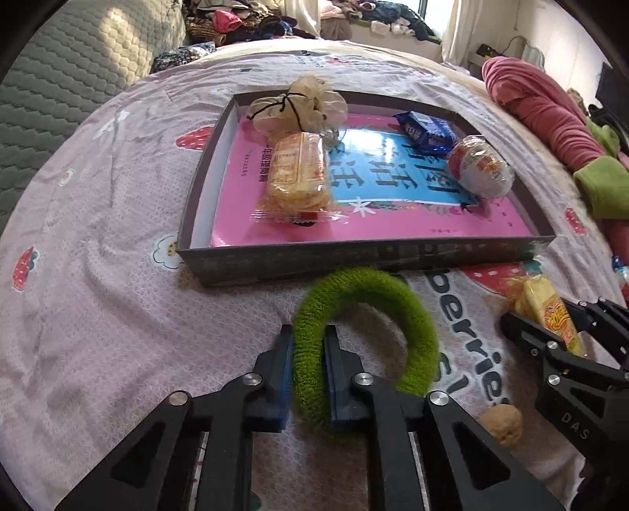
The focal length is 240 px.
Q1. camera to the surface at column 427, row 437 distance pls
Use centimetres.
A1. approximately 5.7cm

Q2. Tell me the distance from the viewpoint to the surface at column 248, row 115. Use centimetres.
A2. approximately 20.9cm

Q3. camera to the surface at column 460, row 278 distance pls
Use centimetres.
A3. approximately 14.4cm

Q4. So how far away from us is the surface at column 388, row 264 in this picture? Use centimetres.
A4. approximately 13.7cm

